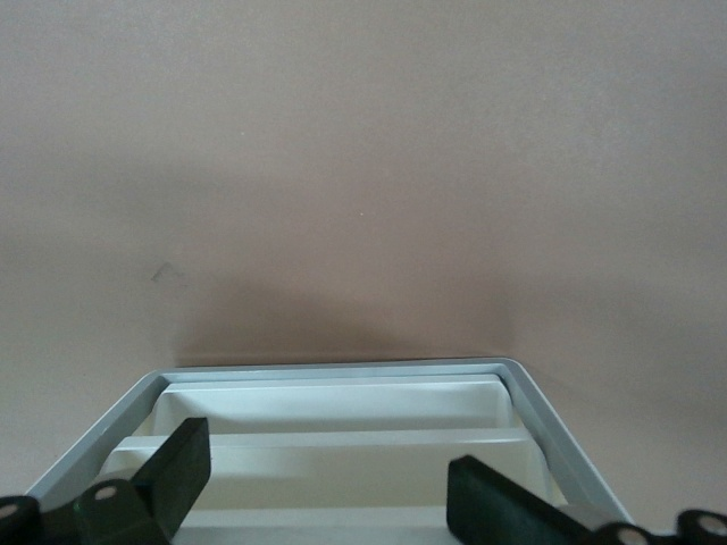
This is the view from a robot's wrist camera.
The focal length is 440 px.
> What is the depth value of the spot at pixel (563, 365)?
33.4 centimetres
> Tell me how far into the scene the spot at pixel (494, 251) sits, measured from the camera.
31.2 centimetres
> I want to know how far the spot at pixel (494, 251) is from the spot at pixel (189, 223).
21.9 centimetres
> Depth reading at the spot at pixel (652, 452)?
35.2 centimetres
> From the camera's point of view, which is nearer: the spot at pixel (504, 449) or the spot at pixel (189, 223)?
The spot at pixel (504, 449)
